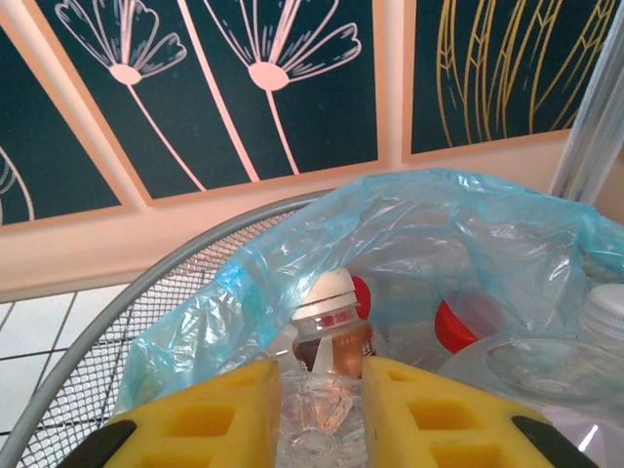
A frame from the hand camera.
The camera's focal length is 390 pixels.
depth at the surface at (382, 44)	399 millimetres
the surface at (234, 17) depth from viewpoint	370 millimetres
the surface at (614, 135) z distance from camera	456 millimetres
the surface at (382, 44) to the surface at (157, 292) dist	437 millimetres
